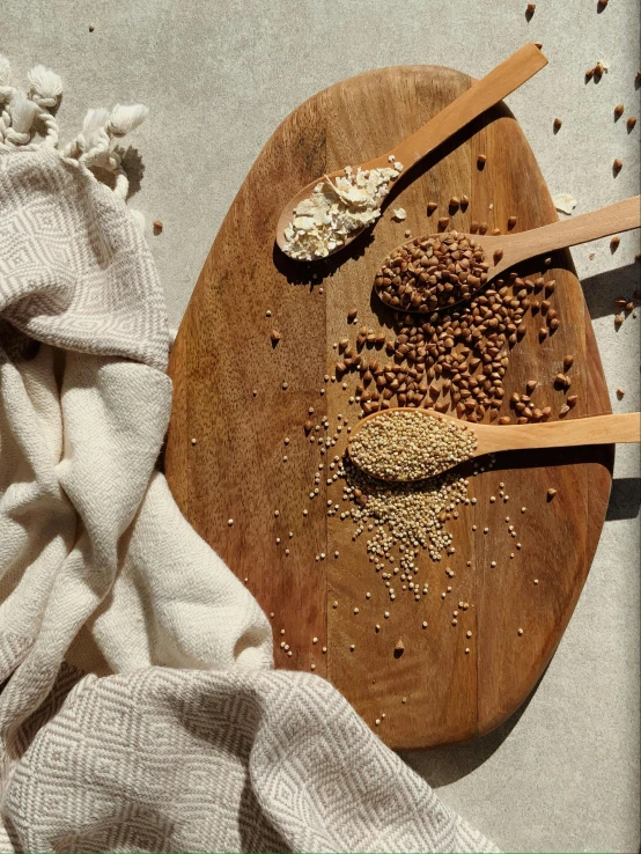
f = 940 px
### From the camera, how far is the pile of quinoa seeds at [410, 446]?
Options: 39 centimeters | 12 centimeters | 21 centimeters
39 centimeters

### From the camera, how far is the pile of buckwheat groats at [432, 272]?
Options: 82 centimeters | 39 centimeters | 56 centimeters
39 centimeters

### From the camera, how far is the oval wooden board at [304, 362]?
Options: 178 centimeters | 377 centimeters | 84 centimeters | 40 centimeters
40 centimeters

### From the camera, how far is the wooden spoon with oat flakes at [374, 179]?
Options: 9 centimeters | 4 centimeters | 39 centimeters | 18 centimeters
39 centimeters

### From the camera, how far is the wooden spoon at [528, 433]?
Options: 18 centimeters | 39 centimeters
39 centimeters

